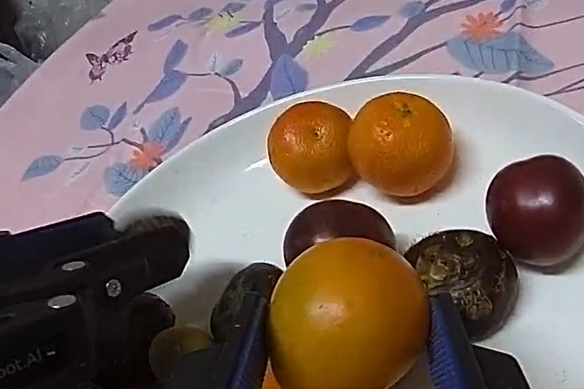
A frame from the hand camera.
Which side of the dark fruit at (540, 199), left or right in the camera view, faces away from the small orange at (400, 133)?

right

Which side should I shove the dark fruit at (540, 199) from, right or left, so it slides out of the frame across the closer side edge?

left

Turn the image a quarter turn anticlockwise: which of the small orange at (400, 133) or the dark fruit at (540, 199) is then nearer the left-hand edge?

the small orange

If a scanner read this picture from top to bottom, which of the dark fruit at (540, 199) or the small orange at (400, 133) would get scanned last?

the dark fruit

